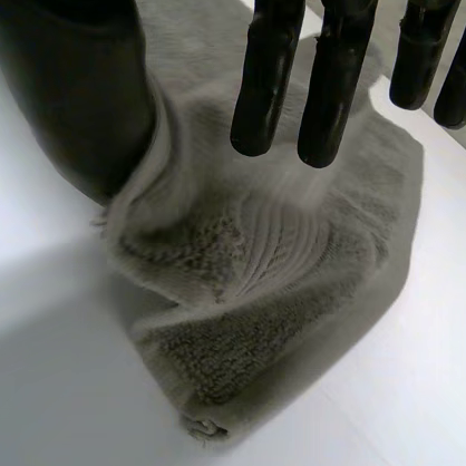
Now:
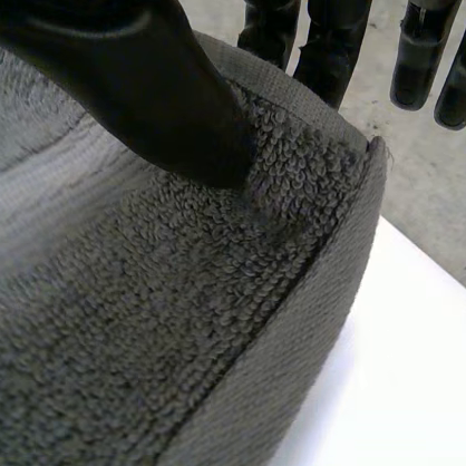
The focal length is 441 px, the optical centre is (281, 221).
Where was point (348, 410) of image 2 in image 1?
[448, 283]
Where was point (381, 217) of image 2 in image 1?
[454, 141]
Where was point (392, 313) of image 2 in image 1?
out of view
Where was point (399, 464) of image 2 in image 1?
out of view
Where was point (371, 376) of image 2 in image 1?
[462, 262]
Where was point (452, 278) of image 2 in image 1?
out of view
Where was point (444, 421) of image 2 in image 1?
out of view
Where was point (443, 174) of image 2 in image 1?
out of view
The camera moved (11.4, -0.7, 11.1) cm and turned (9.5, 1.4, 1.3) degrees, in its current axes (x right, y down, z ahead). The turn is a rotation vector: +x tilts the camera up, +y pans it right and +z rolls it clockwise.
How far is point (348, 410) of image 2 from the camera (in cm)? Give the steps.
In image 1: (448, 283)
Lens distortion: small
Corrected for the turn = (448, 283) rotated by (-9.5, -1.4, -1.3) degrees = (444, 355)
Parallax in x = 444 − 348 = 96 px
Pixels from centre = 444 − 281 = 163 px
Depth = (focal length × move right − pixels from centre × move ahead) ÷ parallax = (441 × 11.4 − 163 × 11.1) ÷ 96 = (5027.4 − 1809.3) ÷ 96 = 3218.1 ÷ 96 = 33.5 cm
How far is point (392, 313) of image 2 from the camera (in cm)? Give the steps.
In image 1: out of view, so can't triangulate
Depth ≈ 41.7 cm
